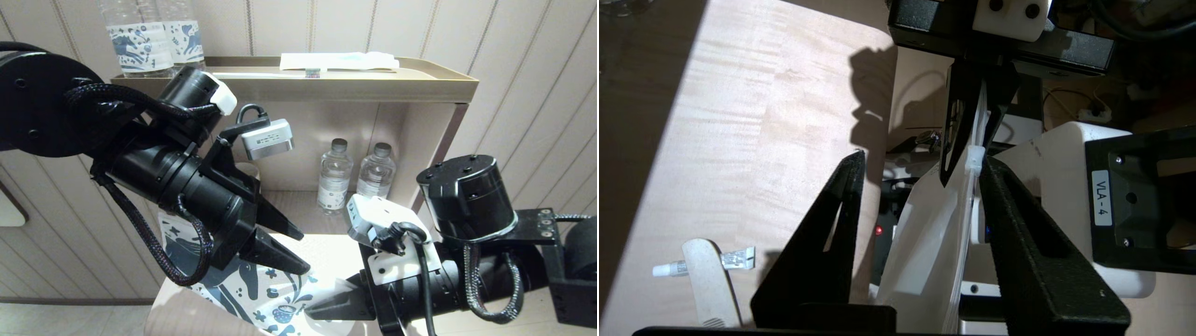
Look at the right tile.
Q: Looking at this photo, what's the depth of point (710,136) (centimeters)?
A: approximately 27.5 centimeters
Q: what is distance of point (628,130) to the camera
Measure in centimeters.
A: approximately 25.7 centimeters
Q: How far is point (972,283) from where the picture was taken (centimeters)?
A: approximately 41.0 centimeters
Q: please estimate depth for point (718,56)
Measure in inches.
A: approximately 11.5 inches
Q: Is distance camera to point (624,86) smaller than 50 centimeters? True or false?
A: true
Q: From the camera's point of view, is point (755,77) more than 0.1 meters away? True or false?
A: true
